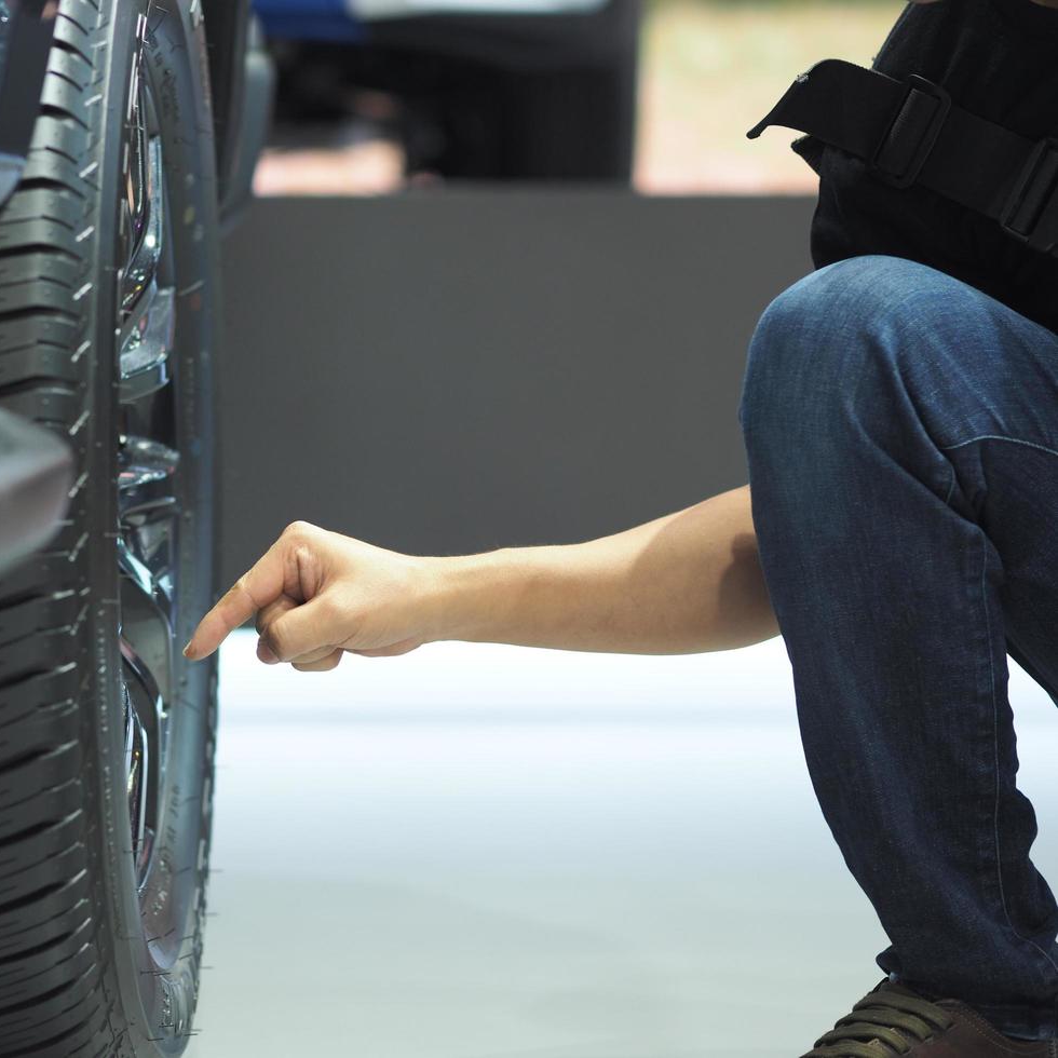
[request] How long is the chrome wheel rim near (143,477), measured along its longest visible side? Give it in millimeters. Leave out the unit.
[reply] 480
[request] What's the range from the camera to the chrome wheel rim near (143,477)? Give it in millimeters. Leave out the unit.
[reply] 1514
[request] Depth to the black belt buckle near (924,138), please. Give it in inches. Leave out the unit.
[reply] 55.4
